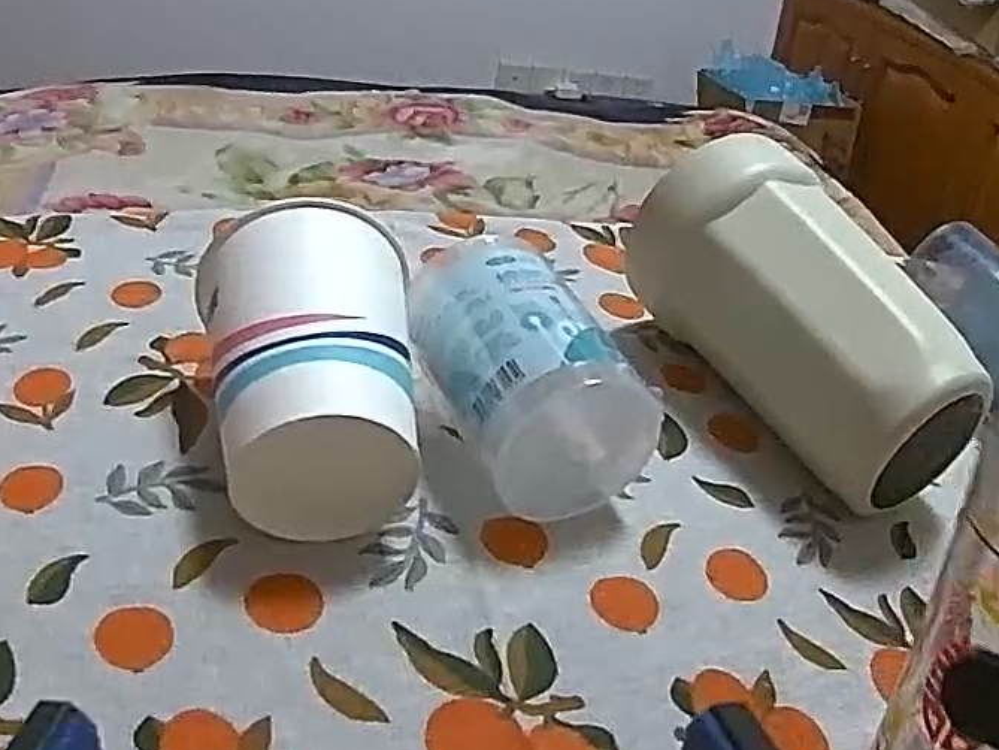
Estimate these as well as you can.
Q1. In terms of width, is the white paper cup smaller than 90mm?
A1. Yes

Q2. Which direction must the white paper cup be moved, horizontally, to be centred in the photograph?
A2. Right

